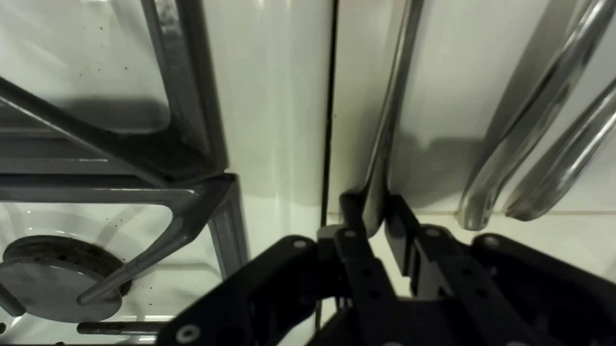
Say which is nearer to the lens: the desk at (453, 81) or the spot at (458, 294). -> the spot at (458, 294)
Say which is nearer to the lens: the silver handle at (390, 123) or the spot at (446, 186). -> the silver handle at (390, 123)
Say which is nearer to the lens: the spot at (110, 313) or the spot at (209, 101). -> the spot at (209, 101)
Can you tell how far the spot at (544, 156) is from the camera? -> 15.7 cm
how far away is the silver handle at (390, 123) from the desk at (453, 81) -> 2.8 cm
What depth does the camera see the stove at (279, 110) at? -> 14.6 cm
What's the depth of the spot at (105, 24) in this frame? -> 15.2 cm
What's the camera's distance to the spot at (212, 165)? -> 15.9 cm
